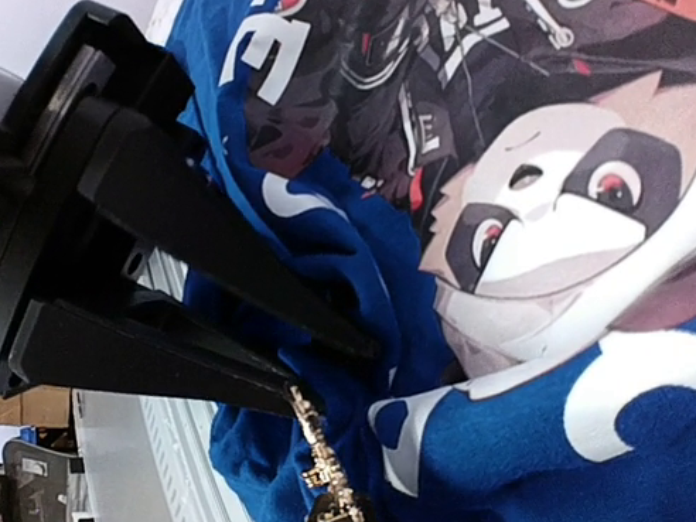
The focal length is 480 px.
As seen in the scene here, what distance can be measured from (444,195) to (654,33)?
2.50 inches

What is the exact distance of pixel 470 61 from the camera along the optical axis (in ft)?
0.38

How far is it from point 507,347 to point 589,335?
2.0 centimetres

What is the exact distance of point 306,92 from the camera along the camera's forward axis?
0.16 metres

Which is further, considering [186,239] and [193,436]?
[193,436]

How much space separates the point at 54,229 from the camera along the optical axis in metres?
0.09

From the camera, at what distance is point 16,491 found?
124.9 cm

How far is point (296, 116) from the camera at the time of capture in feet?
0.52

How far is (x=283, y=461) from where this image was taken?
0.14 meters

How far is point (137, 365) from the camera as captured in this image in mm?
94

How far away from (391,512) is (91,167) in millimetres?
101

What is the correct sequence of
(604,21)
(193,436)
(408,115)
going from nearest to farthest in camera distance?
(604,21)
(408,115)
(193,436)

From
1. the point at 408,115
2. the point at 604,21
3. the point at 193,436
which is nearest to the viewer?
the point at 604,21

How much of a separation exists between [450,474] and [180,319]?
66mm

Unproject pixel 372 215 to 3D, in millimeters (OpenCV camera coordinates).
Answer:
(7, -13, 137)

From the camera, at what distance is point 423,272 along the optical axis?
0.397ft

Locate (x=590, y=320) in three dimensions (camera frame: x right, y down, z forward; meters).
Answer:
(0.046, 0.011, 0.084)

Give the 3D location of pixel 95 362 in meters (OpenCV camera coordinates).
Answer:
(-0.053, 0.021, 0.091)

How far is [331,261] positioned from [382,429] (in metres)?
0.04

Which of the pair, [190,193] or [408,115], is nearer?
[190,193]

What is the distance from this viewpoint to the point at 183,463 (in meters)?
0.28

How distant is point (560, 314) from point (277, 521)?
8.8 centimetres
